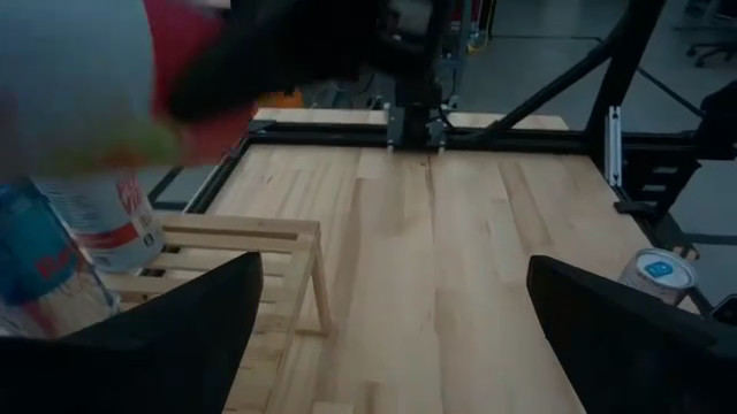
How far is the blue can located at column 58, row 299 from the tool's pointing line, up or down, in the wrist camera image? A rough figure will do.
Down 69 millimeters
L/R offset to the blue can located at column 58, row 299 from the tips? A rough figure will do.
Left 195 millimeters
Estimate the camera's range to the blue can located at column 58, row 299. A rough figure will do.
218 millimeters
